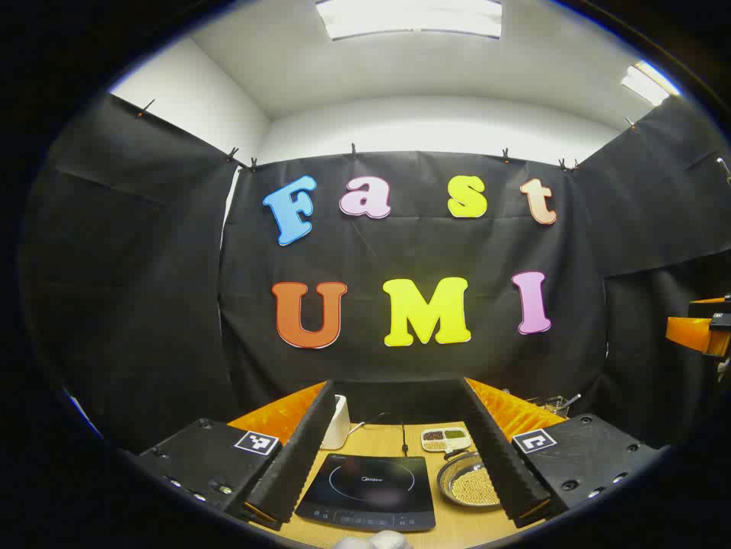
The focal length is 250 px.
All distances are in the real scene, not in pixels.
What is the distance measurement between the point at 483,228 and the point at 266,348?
1.104 m

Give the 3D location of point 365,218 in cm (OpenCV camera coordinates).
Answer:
(-0.6, -27.1, 101.8)

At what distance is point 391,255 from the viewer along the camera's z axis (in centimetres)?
98.1

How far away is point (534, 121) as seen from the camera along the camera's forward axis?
1.361m

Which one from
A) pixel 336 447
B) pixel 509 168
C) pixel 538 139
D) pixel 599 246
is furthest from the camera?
pixel 538 139

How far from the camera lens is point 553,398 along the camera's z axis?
66.7 centimetres

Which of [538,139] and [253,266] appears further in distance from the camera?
[538,139]

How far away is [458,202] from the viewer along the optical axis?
0.987m

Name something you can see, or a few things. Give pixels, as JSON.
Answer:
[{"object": "pot", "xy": [469, 481]}, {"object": "induction cooktop", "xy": [369, 490]}]

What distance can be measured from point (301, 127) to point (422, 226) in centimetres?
171.3

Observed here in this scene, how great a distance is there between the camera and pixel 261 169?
3.778 feet

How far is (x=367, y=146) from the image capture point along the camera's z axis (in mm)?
1136

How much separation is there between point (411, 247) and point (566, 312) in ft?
2.573

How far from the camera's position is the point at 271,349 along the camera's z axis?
3.062 feet

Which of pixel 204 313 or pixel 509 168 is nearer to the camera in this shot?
pixel 204 313

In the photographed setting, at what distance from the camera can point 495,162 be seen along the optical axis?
1.007 metres

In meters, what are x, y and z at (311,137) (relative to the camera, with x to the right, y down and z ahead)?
(-0.492, -1.283, 1.706)

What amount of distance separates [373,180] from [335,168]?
21.3 cm
